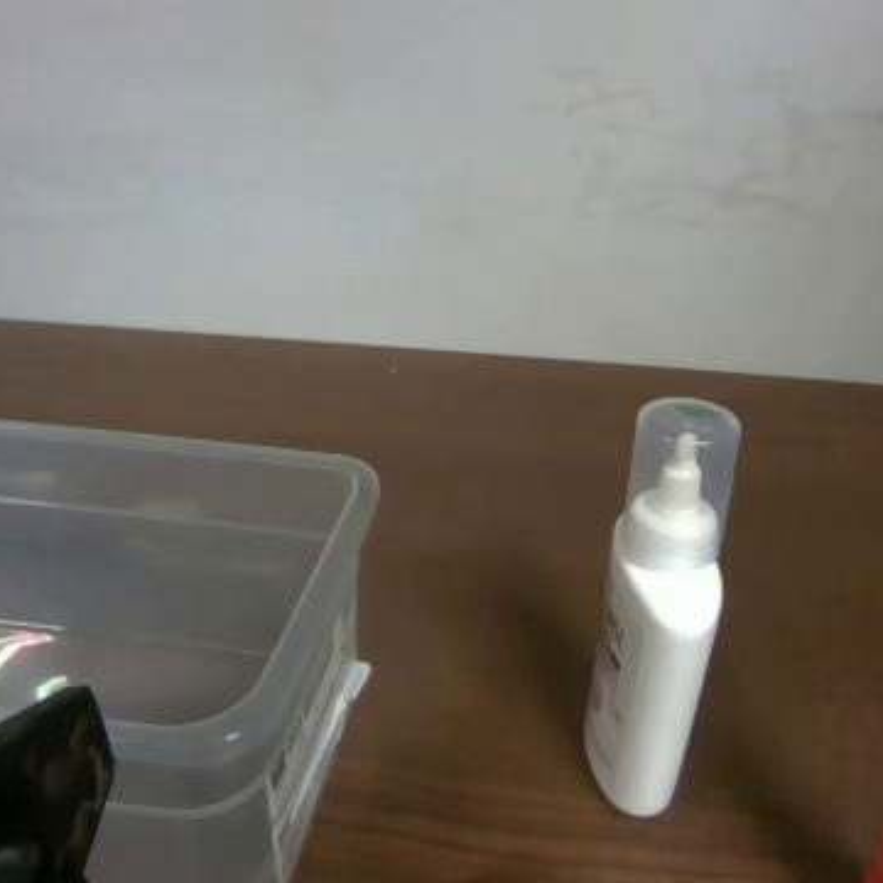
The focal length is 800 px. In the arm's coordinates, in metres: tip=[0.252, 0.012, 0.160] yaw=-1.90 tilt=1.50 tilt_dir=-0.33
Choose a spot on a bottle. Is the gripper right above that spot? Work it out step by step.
Bottle: pixel (665, 611)
Going straight down, the gripper lands: below the image
Error right in the image ~ 0.053 m
Error up in the image ~ 0.114 m
Image right, in the arm's axes = (cos(yaw), sin(yaw)) = (cos(-1.90), sin(-1.90)) = (-0.323, -0.946)
Image up, in the arm's axes = (-sin(yaw), cos(yaw)) = (0.946, -0.323)
Move = error right * image right + error up * image up = 0.053 * (-0.323, -0.946) + 0.114 * (0.946, -0.323) = (0.091, -0.087) m
New position = tip + move = (0.252, 0.012) + (0.091, -0.087) = (0.343, -0.075) m
Length of the move = sqrt(0.091**2 + (-0.087)**2) = 0.126 m
Lined up (within 0.02 m)? 0.126 >= 0.02, so no
